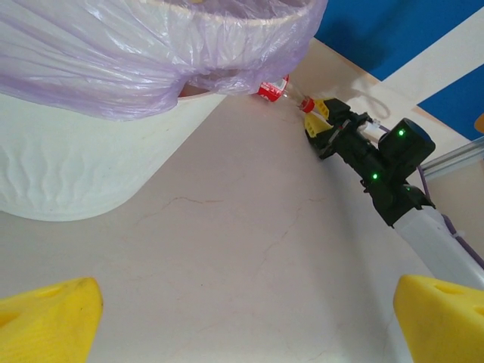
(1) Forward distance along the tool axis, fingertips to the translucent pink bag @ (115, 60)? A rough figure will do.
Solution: 2 inches
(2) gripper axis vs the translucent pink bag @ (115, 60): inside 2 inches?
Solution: no
